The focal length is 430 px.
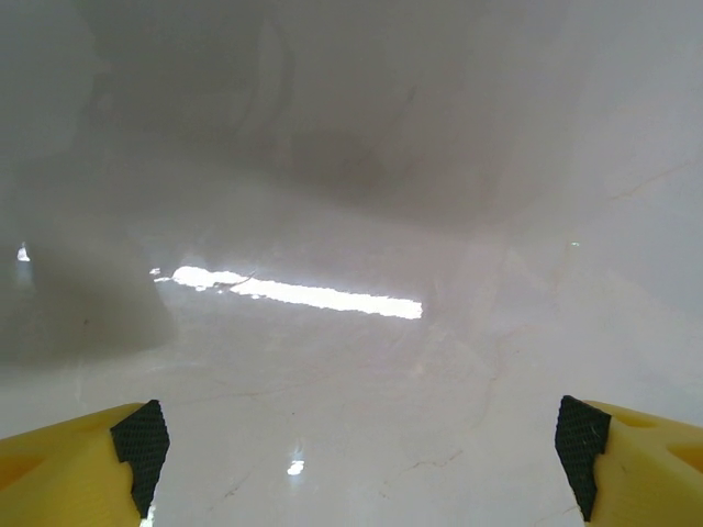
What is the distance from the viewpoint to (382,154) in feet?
0.343

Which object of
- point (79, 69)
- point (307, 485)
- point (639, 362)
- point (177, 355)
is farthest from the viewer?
point (639, 362)

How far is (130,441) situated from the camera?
3.23 inches

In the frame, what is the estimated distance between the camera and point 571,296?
15.1 cm

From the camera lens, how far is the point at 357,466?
153mm

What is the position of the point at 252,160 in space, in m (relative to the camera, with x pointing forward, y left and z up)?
(0.095, 0.022, 0.023)

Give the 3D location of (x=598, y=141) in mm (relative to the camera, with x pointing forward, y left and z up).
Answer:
(124, -71, 35)

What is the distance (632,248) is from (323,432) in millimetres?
123

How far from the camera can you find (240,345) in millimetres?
115

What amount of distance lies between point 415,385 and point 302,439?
41 mm

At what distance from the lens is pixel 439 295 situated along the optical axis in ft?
0.427

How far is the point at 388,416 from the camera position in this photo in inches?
5.77

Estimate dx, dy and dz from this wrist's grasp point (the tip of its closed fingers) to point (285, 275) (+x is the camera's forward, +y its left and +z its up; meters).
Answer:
(0.017, 0.019, 0.032)

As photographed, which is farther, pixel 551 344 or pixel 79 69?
pixel 551 344

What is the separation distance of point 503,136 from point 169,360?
104 millimetres

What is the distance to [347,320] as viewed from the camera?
0.123 m

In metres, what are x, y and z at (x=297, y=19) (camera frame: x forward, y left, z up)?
(0.086, 0.011, 0.049)

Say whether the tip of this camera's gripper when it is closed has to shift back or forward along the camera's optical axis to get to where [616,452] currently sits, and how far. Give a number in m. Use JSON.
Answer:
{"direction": "back", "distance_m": 0.020}

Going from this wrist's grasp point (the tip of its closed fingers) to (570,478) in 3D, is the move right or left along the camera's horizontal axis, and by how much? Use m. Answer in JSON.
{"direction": "right", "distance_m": 0.044}

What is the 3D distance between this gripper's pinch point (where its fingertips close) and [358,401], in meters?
0.046

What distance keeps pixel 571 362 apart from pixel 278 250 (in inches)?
5.03

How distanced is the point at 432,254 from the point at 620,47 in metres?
0.073

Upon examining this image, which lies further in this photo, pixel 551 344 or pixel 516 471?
pixel 516 471

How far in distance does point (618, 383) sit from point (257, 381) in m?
0.158

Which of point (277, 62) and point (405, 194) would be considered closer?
point (277, 62)

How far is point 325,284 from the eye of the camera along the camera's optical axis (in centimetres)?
11.5

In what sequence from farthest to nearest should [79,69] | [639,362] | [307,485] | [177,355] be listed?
[639,362]
[307,485]
[177,355]
[79,69]
